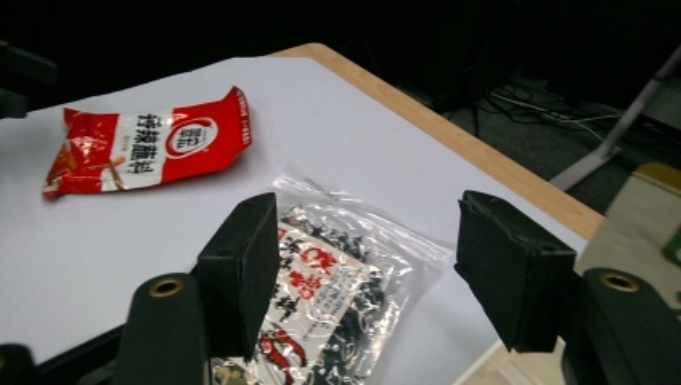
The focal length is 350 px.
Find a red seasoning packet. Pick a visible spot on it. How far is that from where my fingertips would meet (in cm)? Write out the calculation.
Where the fingertips would meet: pixel (367, 213), depth ~ 11.2 cm
Red seasoning packet: pixel (126, 151), depth ~ 39.7 cm
Ahead = object depth - fingertip depth = 39.7 - 11.2 = 28.5 cm
Right of the fingertips ~ -25.3 cm
Down from the fingertips ~ -5.4 cm
Straight-line distance = sqrt(ahead**2 + right**2 + down**2) = sqrt(28.5**2 + (-25.3)**2 + (-5.4)**2) = 38.5 cm
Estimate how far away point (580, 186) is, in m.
1.427
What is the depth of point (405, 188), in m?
0.394
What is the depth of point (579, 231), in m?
0.377
